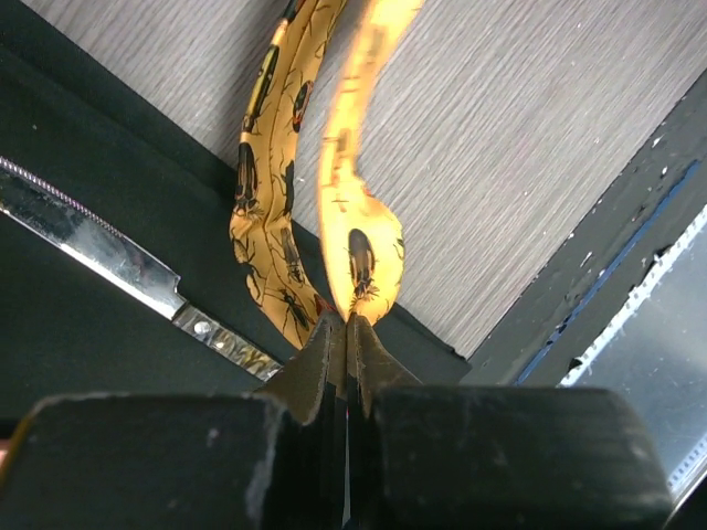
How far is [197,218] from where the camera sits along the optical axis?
0.568 feet

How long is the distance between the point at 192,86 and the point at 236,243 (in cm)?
6.2

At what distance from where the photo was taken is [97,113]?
14.7cm

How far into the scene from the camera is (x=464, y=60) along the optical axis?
212 mm

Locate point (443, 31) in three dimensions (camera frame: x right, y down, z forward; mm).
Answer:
(42, -111, 202)

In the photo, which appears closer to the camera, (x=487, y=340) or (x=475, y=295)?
(x=475, y=295)

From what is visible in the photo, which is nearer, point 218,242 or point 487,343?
point 218,242

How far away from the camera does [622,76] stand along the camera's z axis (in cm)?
26.3

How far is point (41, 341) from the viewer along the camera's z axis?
0.17 meters

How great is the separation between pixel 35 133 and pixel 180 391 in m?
0.12

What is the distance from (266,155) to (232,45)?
0.142 ft

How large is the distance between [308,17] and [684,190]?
1.058 feet

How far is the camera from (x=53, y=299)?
16.3 centimetres

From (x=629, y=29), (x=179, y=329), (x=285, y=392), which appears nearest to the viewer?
(x=285, y=392)

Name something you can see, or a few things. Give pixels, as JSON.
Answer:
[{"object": "tie", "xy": [365, 248]}]

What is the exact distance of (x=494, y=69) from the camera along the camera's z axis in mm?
221

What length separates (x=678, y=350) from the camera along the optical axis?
431 millimetres

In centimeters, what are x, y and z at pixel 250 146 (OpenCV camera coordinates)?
(-4.0, -4.6, 16.4)
